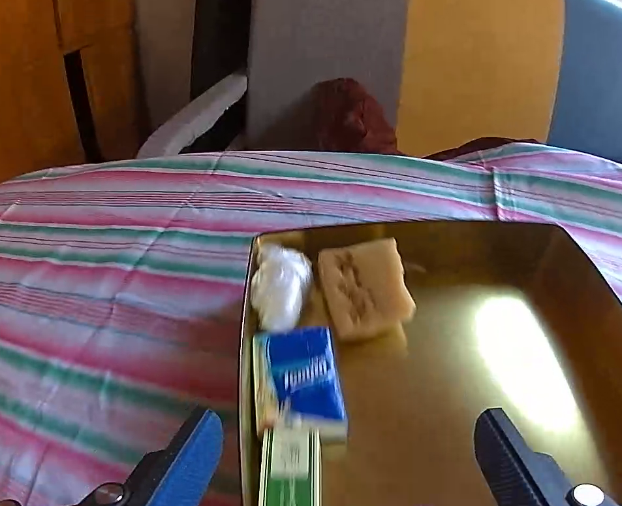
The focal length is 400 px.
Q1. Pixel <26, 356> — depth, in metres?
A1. Roughly 0.288 m from the viewpoint.

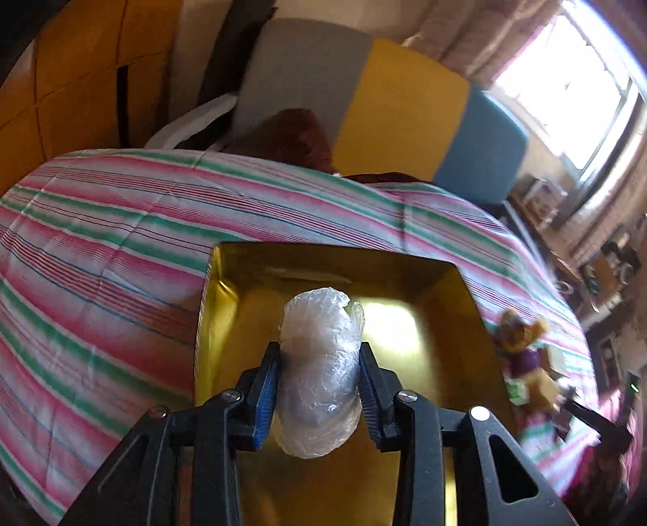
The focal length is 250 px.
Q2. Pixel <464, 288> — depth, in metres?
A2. Roughly 0.258 m from the viewpoint.

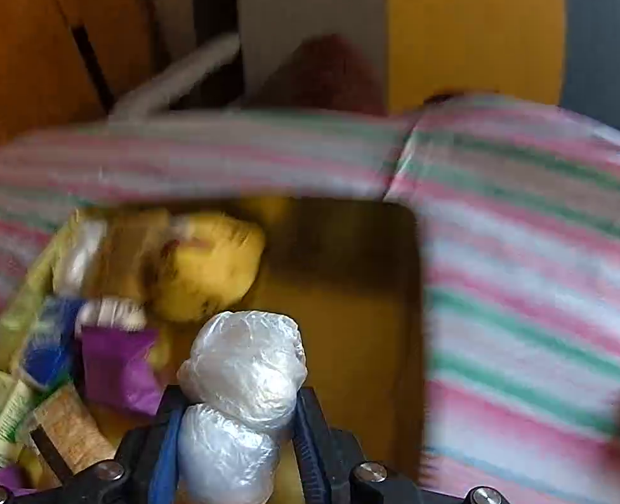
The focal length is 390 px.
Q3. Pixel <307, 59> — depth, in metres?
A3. Roughly 0.815 m from the viewpoint.

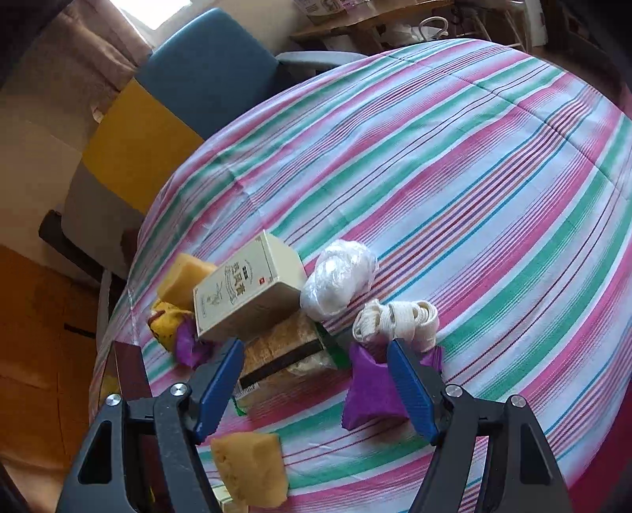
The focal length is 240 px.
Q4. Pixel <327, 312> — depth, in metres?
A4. Roughly 0.156 m from the viewpoint.

